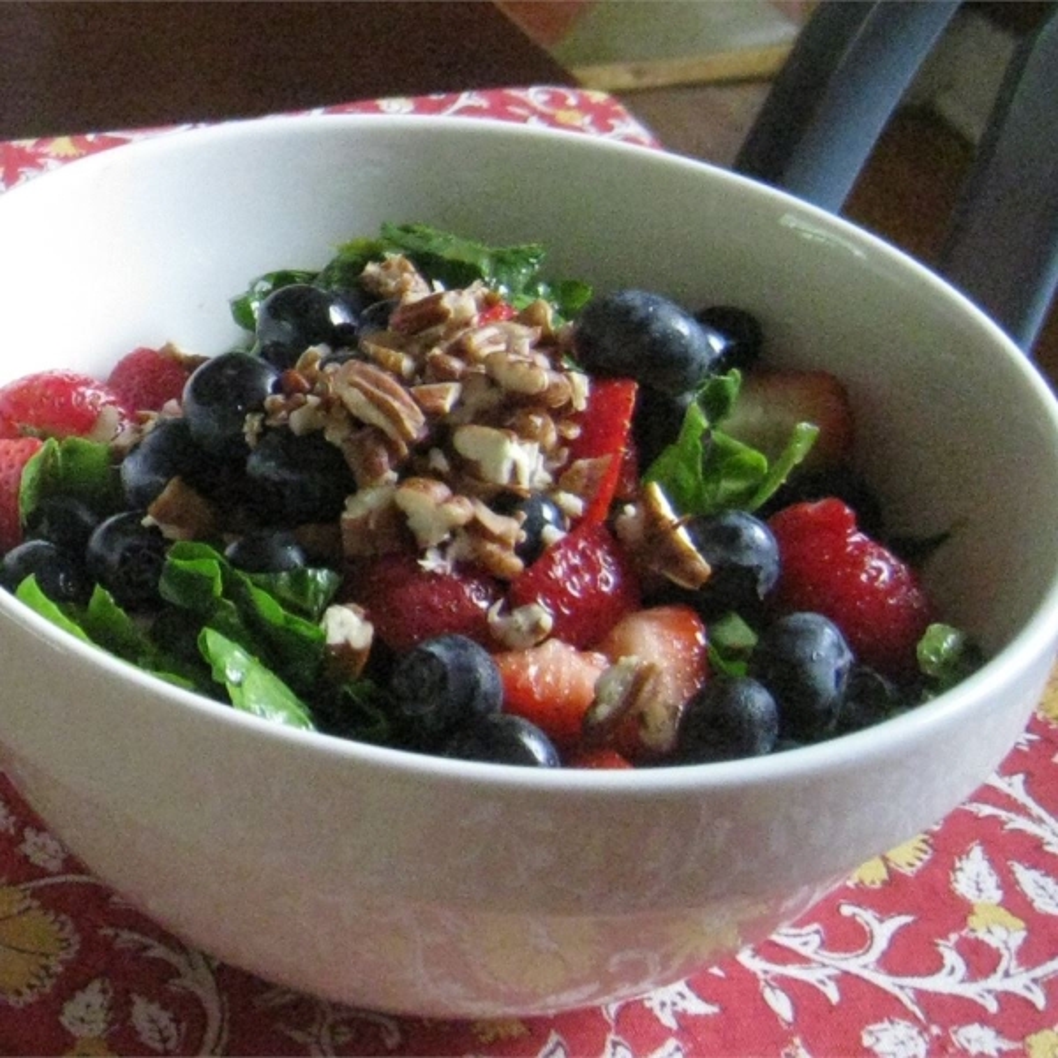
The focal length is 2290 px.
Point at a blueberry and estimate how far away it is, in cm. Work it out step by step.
Pixel: (646, 341)
Edge pixels: (577, 323), (718, 360)
Size in the image = sqrt((718 - 577)^2 + (360 - 323)^2) = 146 px
Real size ≈ 2.1 cm
Depth = focal length * real size / size in the image = 2290 * 2.1 / 146 = 32.9 cm
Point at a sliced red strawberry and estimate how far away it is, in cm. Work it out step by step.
Pixel: (850, 584)
Edge pixels: (780, 512), (916, 665)
Size in the image = sqrt((916 - 780)^2 + (665 - 512)^2) = 205 px
Real size ≈ 2.9 cm
Depth = focal length * real size / size in the image = 2290 * 2.9 / 205 = 32.4 cm
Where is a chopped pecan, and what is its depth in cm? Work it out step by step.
Pixel: (662, 540)
Edge pixels: (632, 505), (699, 586)
Size in the image = sqrt((699 - 632)^2 + (586 - 505)^2) = 105 px
Real size ≈ 1.4 cm
Depth = focal length * real size / size in the image = 2290 * 1.4 / 105 = 30.5 cm
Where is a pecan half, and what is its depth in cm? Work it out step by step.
Pixel: (379, 401)
Edge pixels: (339, 369), (424, 434)
Size in the image = sqrt((424 - 339)^2 + (434 - 369)^2) = 107 px
Real size ≈ 1.4 cm
Depth = focal length * real size / size in the image = 2290 * 1.4 / 107 = 30.0 cm
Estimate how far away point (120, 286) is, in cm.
35.3
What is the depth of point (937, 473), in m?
0.345
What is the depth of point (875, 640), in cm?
31.8
